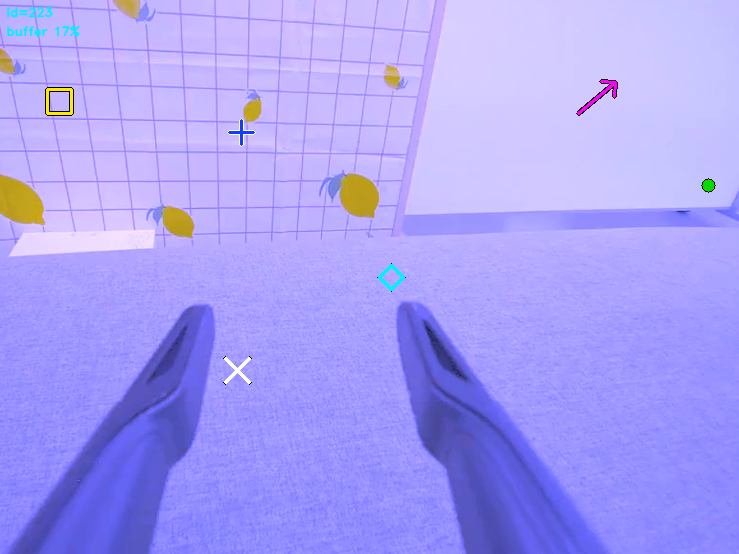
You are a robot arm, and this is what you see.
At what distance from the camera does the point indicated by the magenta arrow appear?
Roughly 118.7 centimeters.

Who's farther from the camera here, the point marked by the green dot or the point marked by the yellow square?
The point marked by the green dot.

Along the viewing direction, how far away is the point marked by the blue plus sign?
Roughly 76.3 centimeters.

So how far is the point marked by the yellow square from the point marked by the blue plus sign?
Roughly 27.8 centimeters.

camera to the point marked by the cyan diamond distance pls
Roughly 31.6 centimeters.

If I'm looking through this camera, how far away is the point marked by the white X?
Roughly 21.8 centimeters.

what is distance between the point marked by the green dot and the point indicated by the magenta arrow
Roughly 52.8 centimeters.

